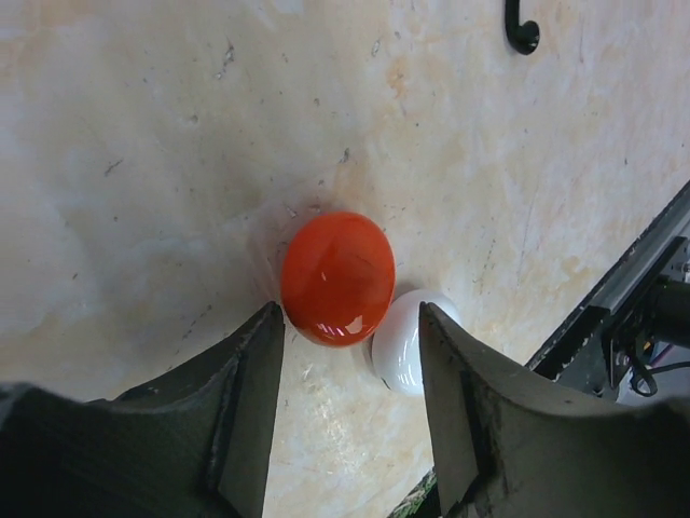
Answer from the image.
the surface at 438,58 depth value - 0.18 m
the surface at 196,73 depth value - 0.12 m
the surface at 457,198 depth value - 0.21 m
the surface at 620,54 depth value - 0.29 m
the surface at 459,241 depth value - 0.22 m
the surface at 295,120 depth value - 0.14 m
